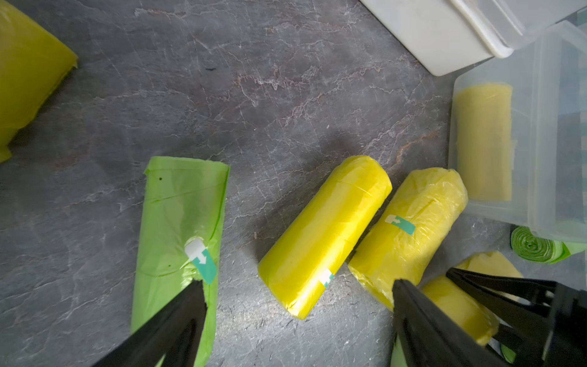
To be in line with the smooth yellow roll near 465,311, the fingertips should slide 0.159 meters right.
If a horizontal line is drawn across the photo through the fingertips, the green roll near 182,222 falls above it.
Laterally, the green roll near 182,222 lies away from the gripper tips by 0.067 meters left.
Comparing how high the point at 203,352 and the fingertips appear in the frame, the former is lower.
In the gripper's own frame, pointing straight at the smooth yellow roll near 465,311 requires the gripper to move down.
